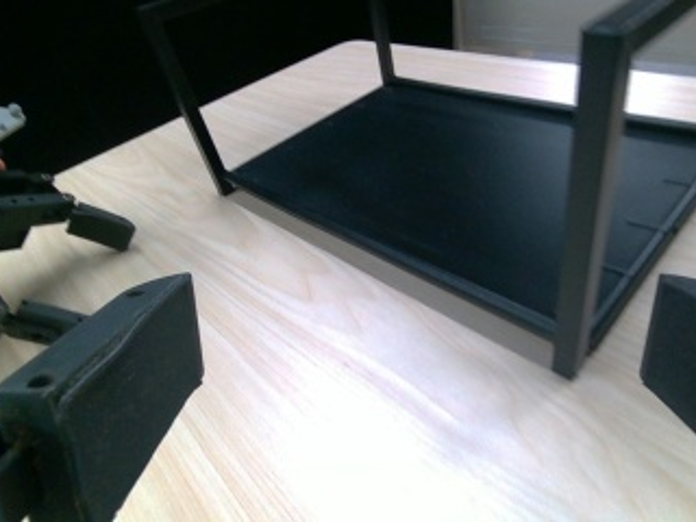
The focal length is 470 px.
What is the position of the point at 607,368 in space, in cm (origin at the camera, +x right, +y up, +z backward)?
(10.2, -4.2, -17.8)

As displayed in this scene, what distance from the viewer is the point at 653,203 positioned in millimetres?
225

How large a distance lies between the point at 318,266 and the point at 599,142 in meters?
0.177

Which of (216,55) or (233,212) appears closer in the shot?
(233,212)

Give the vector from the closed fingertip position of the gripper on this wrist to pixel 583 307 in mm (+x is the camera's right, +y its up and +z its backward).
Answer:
(62, -9, -40)

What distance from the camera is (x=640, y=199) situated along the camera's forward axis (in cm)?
23.0

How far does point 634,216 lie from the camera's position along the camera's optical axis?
221 mm

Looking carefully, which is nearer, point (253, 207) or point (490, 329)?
point (490, 329)

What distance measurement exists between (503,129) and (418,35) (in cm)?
126.0

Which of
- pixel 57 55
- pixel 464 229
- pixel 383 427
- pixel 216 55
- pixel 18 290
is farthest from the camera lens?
pixel 216 55

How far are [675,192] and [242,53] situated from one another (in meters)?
1.410

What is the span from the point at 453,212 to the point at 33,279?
27.9 centimetres

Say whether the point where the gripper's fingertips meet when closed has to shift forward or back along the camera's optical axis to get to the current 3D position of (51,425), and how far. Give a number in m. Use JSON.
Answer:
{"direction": "back", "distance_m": 0.054}

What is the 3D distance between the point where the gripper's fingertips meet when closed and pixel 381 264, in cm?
14.6

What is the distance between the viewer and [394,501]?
16.1 cm

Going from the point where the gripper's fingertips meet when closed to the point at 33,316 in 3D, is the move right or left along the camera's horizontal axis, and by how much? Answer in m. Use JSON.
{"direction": "left", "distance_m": 0.168}

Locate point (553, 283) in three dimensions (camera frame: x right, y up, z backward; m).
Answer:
(0.091, -0.010, -0.203)

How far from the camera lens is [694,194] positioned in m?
0.227

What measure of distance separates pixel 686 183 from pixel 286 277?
0.713 ft

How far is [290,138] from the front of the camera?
381 mm

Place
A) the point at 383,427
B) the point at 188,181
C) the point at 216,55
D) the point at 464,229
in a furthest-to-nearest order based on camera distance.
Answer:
the point at 216,55 > the point at 188,181 > the point at 464,229 > the point at 383,427

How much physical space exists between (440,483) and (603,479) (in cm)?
5.3

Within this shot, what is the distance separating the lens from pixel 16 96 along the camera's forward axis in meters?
1.073

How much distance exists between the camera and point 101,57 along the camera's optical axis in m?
1.157

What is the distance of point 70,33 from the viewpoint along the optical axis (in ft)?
3.597

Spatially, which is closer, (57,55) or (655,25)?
(655,25)

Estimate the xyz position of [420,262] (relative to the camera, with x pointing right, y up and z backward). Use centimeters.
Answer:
(3.6, -0.1, -23.2)
